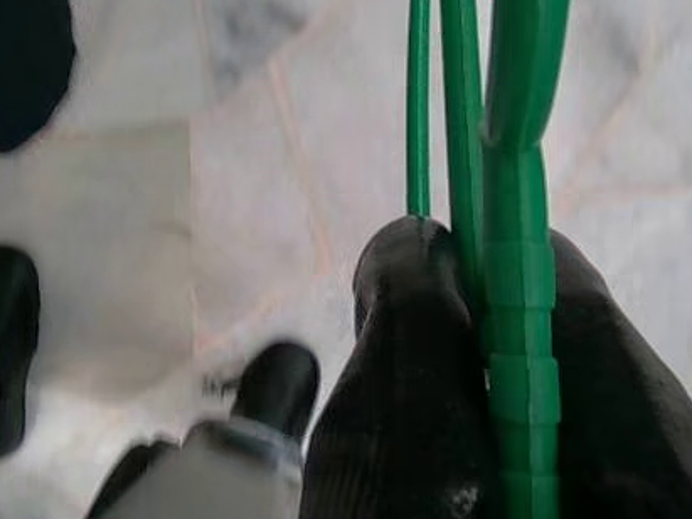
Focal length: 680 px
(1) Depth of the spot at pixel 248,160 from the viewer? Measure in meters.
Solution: It's roughly 0.641 meters from the lens.
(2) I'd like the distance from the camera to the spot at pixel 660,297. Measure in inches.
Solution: Depth: 26.8 inches.
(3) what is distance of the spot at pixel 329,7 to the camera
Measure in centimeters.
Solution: That's 65.3 centimeters.
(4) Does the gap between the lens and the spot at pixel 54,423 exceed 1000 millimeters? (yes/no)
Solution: no
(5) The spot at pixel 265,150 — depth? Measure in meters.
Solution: 0.643 meters.
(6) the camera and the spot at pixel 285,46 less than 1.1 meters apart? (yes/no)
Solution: yes
